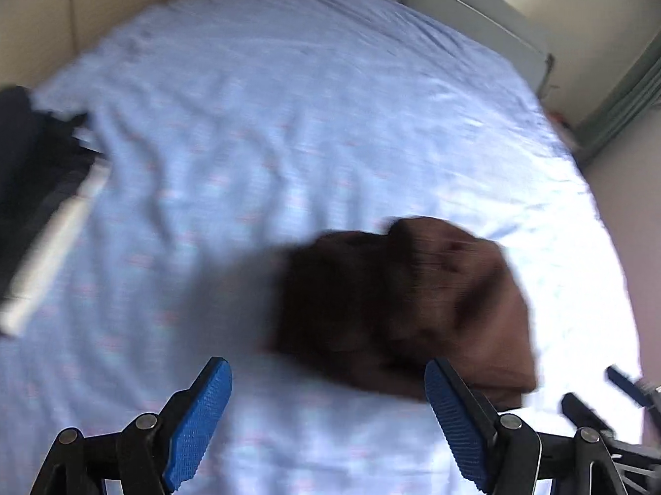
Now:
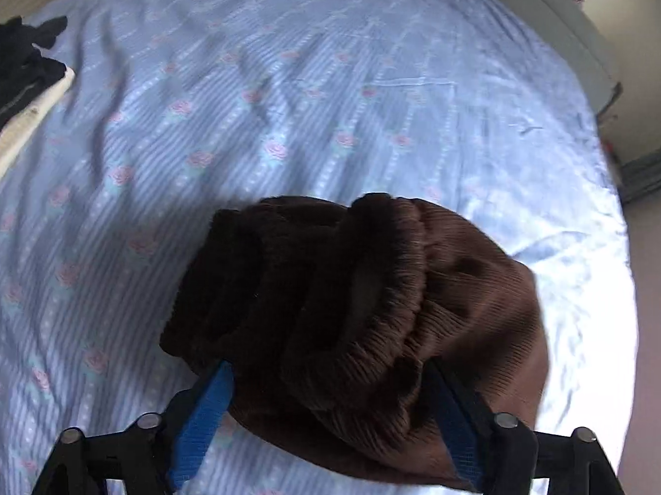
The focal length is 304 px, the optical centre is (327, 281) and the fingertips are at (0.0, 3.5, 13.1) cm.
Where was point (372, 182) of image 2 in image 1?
[372, 211]
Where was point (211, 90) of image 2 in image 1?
[236, 164]
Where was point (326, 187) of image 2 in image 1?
[342, 222]
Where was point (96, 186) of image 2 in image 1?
[170, 250]
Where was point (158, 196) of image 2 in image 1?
[227, 250]
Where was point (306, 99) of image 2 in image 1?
[310, 160]
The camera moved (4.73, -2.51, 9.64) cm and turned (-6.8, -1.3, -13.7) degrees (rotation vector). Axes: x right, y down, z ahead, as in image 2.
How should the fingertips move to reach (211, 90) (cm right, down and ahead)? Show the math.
Same point in image 1: (236, 164)
Lens distortion: too large to triangulate
Depth by eye ~ 23.2 cm
Right of the camera ~ -11.1 cm
Down from the camera ~ -18.2 cm
Offset = (right, down, depth) - fingertips = (-11.1, -18.2, 23.2) - (0.0, 3.5, 13.1) = (-11.1, -21.7, 10.1) cm
Between the fingers? no
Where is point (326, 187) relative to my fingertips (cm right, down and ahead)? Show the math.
Same point in image 1: (342, 222)
Lens distortion: small
Corrected for the turn = (342, 222) rotated by (6.8, 1.3, 13.7) degrees = (368, 190)
Parallax in x = 368 - 326 = 42 px
Pixels from centre = 368 - 327 = 41 px
Depth = (focal length * move right - pixels from centre * move ahead) / parallax = (304 * 4.73 - 41 * 9.64) / 42 = (1437.92 - 395.24) / 42 = 1042.68 / 42 = 24.8 cm
Right of the camera ~ -0.1 cm
Down from the camera ~ -7.9 cm
Offset = (right, down, depth) - fingertips = (-0.1, -7.9, 24.8) - (0.0, 3.5, 13.1) = (-0.1, -11.4, 11.7) cm
Between the fingers? no
